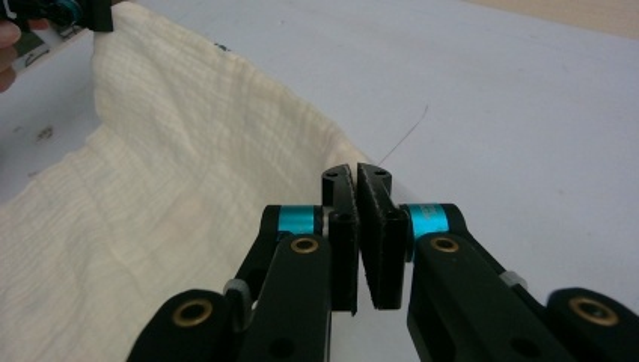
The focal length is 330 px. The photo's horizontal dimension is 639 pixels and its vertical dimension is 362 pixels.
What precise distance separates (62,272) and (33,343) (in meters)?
0.04

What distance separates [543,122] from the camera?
0.19 meters

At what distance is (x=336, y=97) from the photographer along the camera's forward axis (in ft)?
0.80

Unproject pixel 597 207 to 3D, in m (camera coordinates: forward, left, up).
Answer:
(0.154, -0.132, -0.013)

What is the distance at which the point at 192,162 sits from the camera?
0.24m

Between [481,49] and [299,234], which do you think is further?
[481,49]

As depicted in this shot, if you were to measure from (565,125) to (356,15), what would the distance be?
196 mm

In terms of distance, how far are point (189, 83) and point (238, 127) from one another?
6.3cm

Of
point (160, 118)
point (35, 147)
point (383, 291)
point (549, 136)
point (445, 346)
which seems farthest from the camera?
point (35, 147)

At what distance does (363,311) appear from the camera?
156mm

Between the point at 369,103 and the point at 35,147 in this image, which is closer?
the point at 369,103

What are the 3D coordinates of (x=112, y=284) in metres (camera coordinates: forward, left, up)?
(0.203, 0.129, -0.065)

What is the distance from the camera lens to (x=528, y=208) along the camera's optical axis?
0.16m

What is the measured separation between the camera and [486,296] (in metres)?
0.06

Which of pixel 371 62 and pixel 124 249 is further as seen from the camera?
pixel 371 62

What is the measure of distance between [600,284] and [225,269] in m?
0.18

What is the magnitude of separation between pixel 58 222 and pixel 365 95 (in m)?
0.25

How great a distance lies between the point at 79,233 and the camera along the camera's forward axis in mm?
236

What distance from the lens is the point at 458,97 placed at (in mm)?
213

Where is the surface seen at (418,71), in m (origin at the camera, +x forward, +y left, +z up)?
(0.236, -0.072, 0.079)

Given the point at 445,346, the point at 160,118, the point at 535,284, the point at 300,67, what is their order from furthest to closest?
1. the point at 300,67
2. the point at 160,118
3. the point at 535,284
4. the point at 445,346

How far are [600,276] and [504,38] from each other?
0.17 metres

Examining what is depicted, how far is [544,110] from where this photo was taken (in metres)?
0.19
